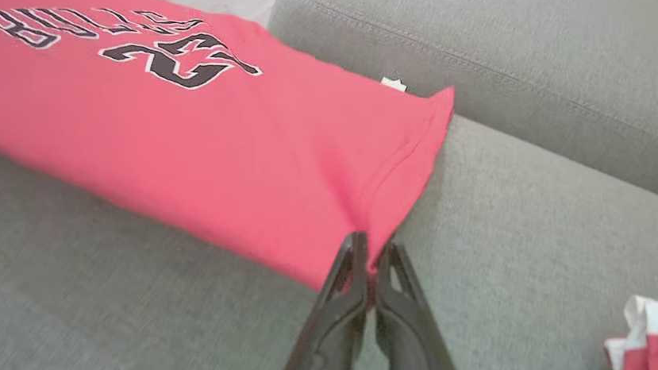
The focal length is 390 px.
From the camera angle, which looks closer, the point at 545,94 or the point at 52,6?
the point at 52,6

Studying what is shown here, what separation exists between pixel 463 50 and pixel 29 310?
0.414 metres

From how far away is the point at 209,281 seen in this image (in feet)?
0.610

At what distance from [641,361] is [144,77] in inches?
10.80

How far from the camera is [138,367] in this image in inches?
6.38

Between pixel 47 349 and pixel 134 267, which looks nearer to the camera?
pixel 47 349

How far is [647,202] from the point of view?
27.4cm

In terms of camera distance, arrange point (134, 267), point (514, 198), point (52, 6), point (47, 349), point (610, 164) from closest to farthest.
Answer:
1. point (47, 349)
2. point (134, 267)
3. point (514, 198)
4. point (52, 6)
5. point (610, 164)

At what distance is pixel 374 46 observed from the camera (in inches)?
17.40

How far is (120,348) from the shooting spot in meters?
0.166

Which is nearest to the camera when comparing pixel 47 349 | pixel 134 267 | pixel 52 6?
pixel 47 349

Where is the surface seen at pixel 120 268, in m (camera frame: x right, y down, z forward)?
(-0.097, 0.039, 0.188)

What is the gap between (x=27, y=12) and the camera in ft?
0.890

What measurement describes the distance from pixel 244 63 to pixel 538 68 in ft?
1.028

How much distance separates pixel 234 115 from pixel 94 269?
97 millimetres

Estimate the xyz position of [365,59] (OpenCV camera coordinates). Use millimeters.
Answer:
(42, -141, 450)

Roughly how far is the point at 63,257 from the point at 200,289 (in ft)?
0.216

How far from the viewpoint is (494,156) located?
0.276 m

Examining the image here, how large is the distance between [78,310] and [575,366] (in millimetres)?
232

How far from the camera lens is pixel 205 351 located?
16.7 cm

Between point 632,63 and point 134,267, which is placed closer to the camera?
point 134,267

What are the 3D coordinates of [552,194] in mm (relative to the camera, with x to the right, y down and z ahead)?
(153, 6, 255)

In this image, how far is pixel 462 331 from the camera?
0.591 feet
